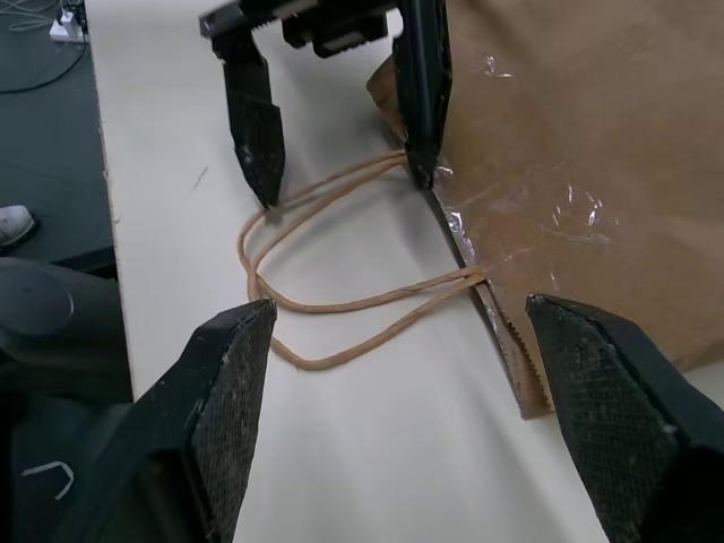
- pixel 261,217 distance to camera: 0.203 metres
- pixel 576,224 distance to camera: 0.167 metres
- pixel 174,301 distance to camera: 0.181 metres
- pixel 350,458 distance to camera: 0.152 metres
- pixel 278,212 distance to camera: 0.205 metres
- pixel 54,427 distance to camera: 0.745 metres
